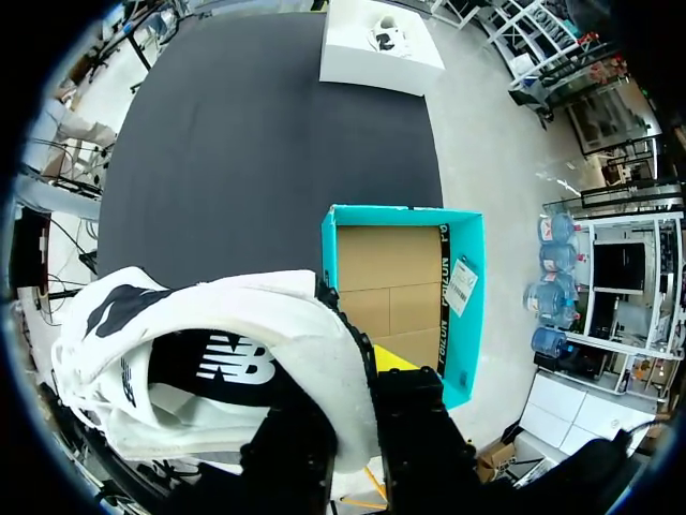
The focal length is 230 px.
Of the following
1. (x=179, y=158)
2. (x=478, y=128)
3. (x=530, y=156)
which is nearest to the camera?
(x=179, y=158)

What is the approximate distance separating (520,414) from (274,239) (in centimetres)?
329.5

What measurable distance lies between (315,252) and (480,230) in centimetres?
33.3

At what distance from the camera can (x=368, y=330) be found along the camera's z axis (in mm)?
484

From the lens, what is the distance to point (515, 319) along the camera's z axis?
1.656m

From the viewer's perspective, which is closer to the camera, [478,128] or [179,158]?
[179,158]

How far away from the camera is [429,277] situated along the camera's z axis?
517mm

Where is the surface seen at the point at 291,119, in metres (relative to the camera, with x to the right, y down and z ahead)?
(-0.161, -0.341, 0.435)

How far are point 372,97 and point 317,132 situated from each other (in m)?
0.197

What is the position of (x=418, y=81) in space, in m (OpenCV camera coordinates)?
(0.160, -0.494, 0.444)

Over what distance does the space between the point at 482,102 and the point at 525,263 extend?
1.658 meters

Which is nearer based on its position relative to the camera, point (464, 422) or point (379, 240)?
point (379, 240)

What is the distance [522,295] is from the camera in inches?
65.86

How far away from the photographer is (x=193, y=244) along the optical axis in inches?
15.37

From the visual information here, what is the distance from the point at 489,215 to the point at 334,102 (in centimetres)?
153.3

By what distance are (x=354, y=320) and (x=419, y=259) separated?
203mm

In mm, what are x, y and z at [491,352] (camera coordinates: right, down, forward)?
(1133, 758, 1589)

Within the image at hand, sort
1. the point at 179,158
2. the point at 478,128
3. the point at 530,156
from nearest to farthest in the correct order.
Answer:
the point at 179,158 → the point at 478,128 → the point at 530,156

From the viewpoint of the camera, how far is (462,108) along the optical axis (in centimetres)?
150.4

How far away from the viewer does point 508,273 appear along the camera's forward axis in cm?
160.8

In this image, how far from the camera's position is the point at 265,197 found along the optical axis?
430 millimetres

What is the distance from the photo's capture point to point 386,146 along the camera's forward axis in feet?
1.621

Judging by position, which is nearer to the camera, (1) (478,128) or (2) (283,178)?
(2) (283,178)
